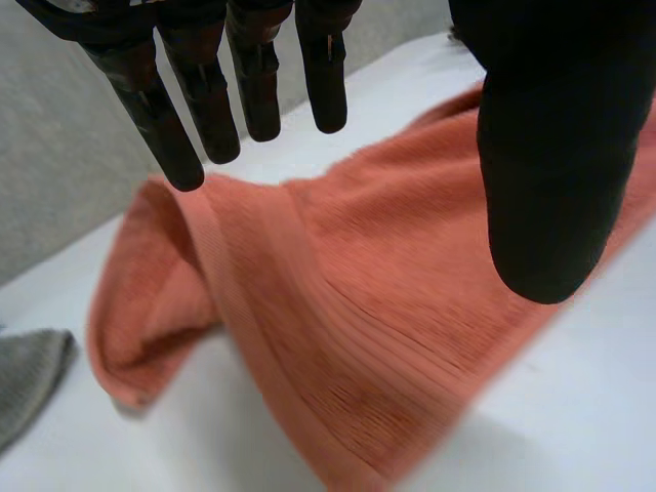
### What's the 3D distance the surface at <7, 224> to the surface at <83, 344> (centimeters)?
33.4 centimeters

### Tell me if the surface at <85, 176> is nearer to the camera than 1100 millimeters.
yes

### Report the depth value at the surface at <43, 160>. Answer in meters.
0.534 meters

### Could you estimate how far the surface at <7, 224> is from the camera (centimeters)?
52.2 centimeters

